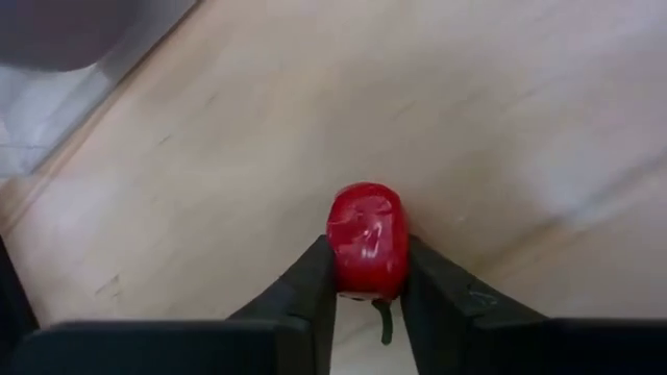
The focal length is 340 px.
- what depth is the small red fruit seen at (367, 239) at
- about 0.091 meters
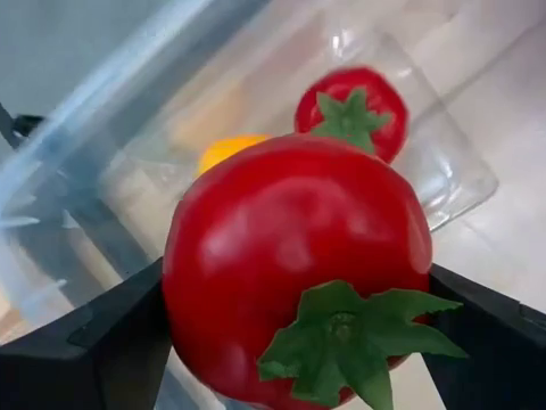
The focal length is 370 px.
- what depth is the point at (524, 161) at
- about 0.256 meters
